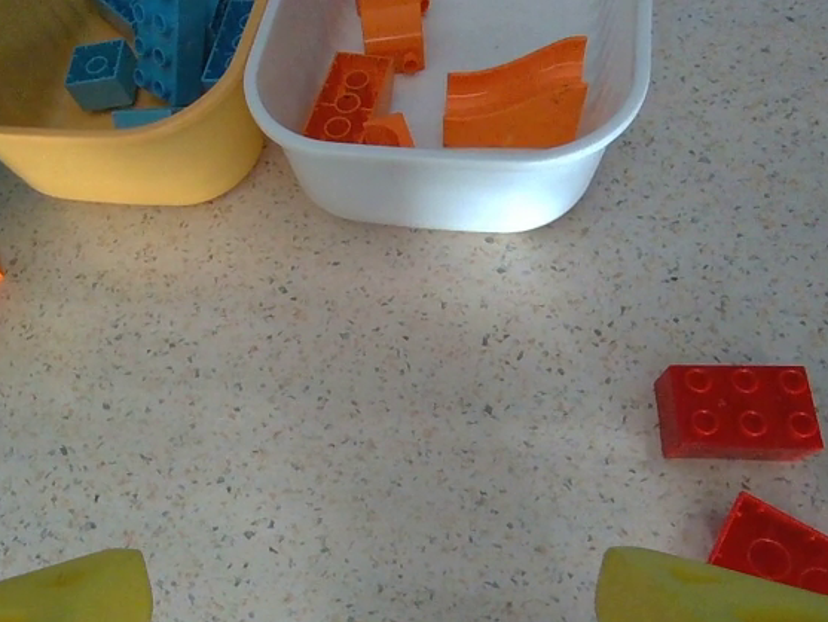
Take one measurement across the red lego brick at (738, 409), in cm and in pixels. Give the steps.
Actual size ≈ 3.3 cm
Edges: (738, 456), (739, 366)
Size in the image = √((739 − 738)² + (456 − 366)²) = 90 px
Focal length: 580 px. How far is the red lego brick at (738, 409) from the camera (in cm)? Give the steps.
Distance = focal length × actual size / size in the image = 580 × 3.3 / 90 = 21.3 cm
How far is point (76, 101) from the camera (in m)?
0.331
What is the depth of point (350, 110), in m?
0.285
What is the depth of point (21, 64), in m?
0.323
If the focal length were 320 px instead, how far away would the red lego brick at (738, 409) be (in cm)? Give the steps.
Distance = focal length × actual size / size in the image = 320 × 3.3 / 90 = 11.7 cm
